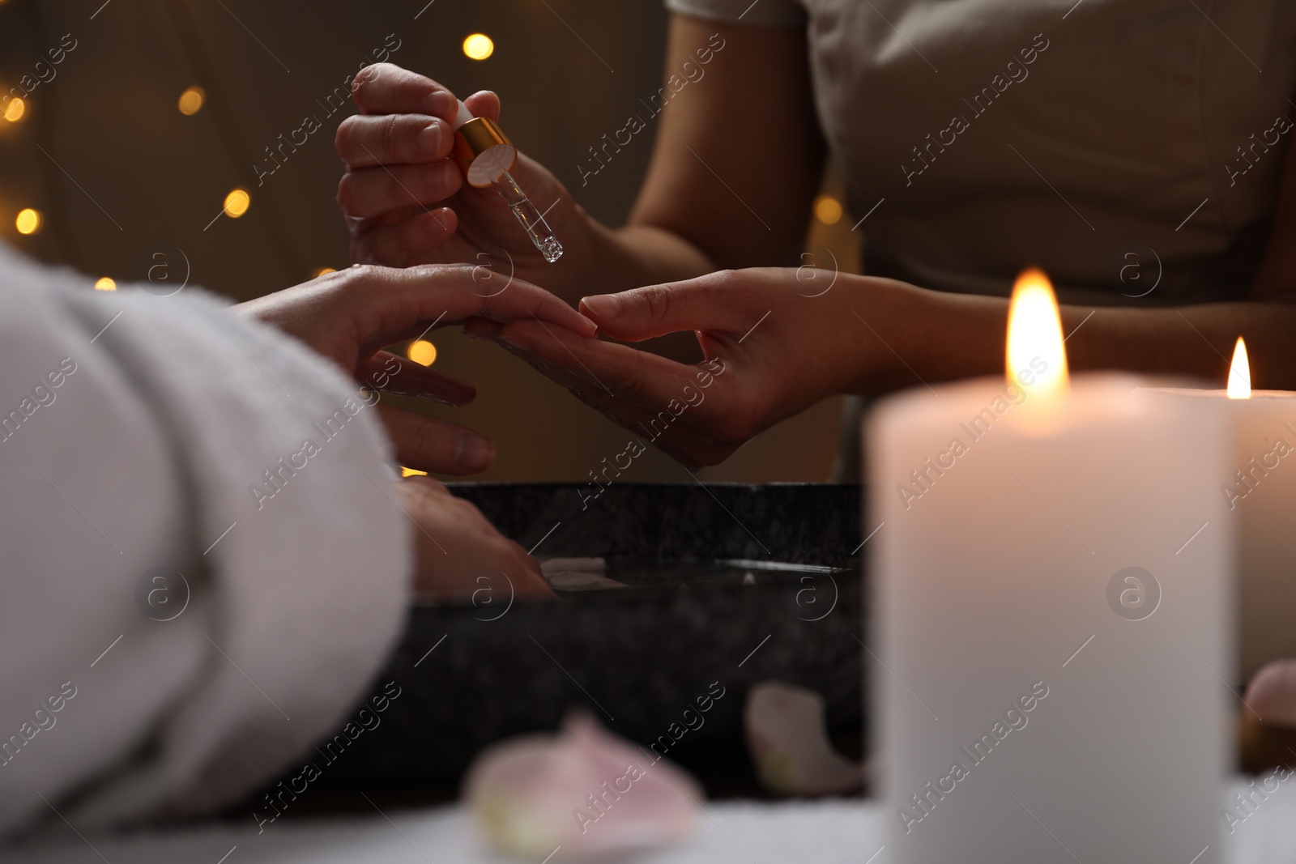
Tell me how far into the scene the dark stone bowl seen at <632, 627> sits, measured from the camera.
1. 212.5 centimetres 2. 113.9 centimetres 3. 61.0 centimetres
3. 61.0 centimetres
